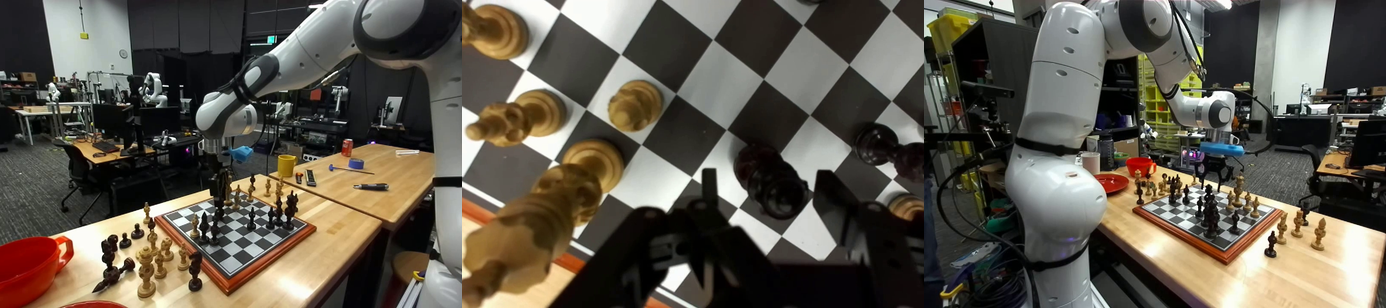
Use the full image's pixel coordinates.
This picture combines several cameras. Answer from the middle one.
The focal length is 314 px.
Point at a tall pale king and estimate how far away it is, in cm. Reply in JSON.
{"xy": [523, 231], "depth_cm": 9.9}
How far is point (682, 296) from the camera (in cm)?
23.7
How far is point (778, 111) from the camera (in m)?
0.205
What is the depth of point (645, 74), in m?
0.193
